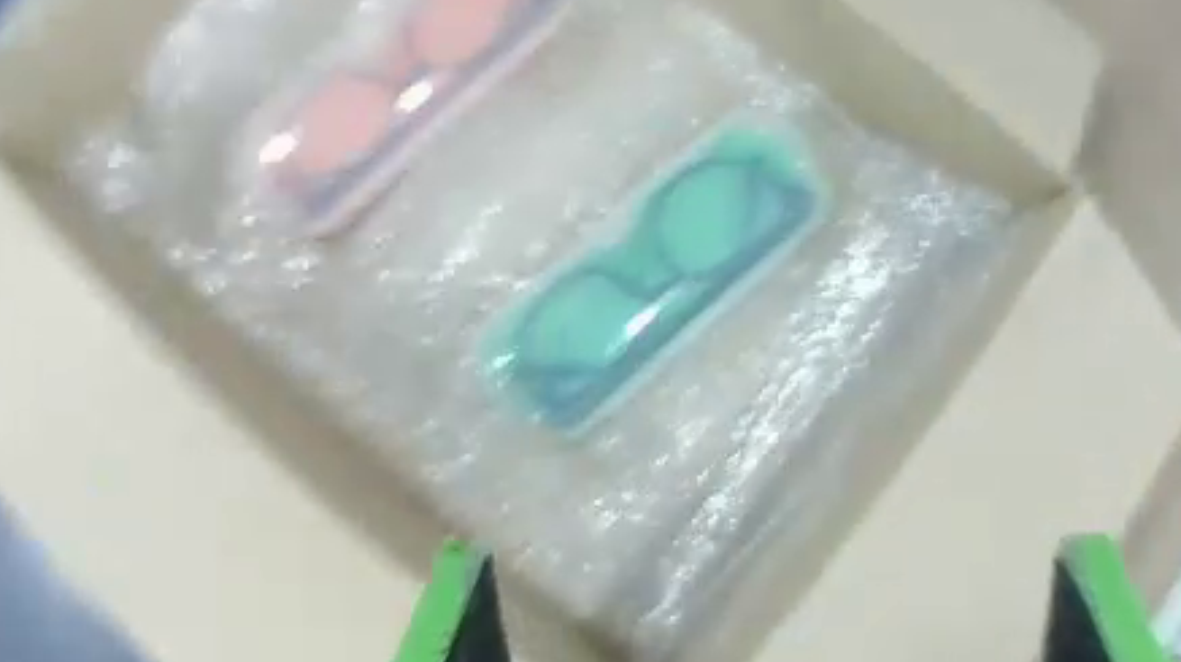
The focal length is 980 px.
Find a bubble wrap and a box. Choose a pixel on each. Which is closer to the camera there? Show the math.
Bubble wrap: pixel (622, 512), depth ~ 41.0 cm
Box: pixel (228, 522), depth ~ 30.7 cm
Comparison: 30.7 < 41.0
Closer to the camera: box
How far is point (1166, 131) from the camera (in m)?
0.459
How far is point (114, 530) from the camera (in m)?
0.309
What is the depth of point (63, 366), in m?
0.310
